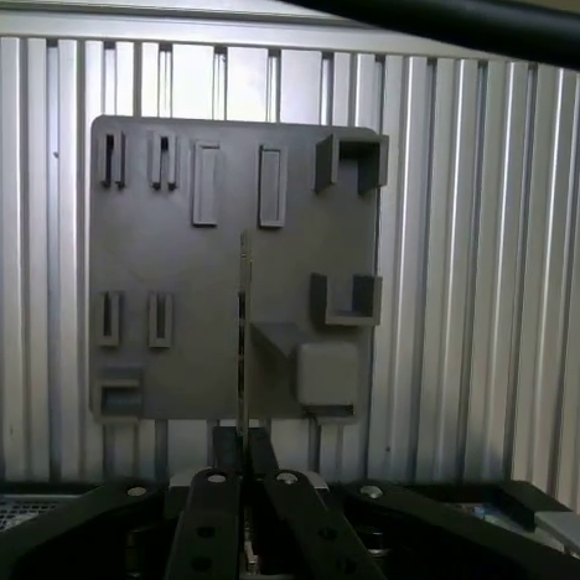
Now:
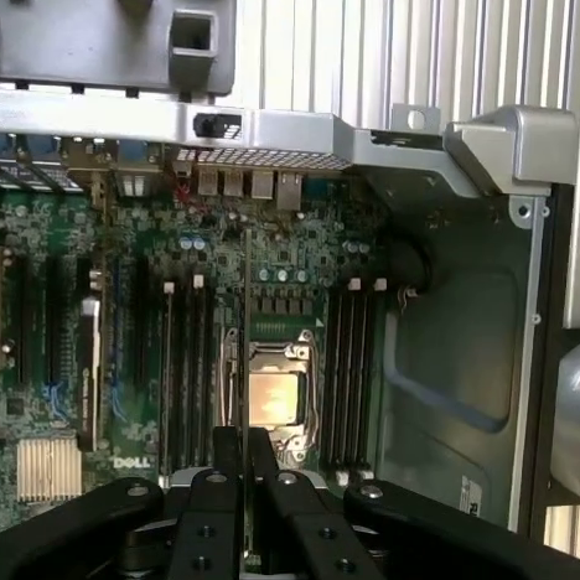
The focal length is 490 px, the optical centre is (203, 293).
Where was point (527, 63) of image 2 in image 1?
out of view
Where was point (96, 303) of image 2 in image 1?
out of view
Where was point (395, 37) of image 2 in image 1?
[523, 352]
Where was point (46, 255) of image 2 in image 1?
out of view
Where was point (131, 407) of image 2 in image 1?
out of view
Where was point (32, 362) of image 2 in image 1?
out of view
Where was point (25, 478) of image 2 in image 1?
out of view
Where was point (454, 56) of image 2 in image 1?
out of view
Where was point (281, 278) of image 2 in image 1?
out of view
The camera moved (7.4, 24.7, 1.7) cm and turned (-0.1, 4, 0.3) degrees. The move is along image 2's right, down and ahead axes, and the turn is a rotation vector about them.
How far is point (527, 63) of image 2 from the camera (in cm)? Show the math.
Same point in image 1: out of view, so can't triangulate
Depth ≈ 39.8 cm
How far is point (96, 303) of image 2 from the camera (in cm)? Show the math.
Same point in image 1: out of view, so can't triangulate
Depth ≈ 28.2 cm
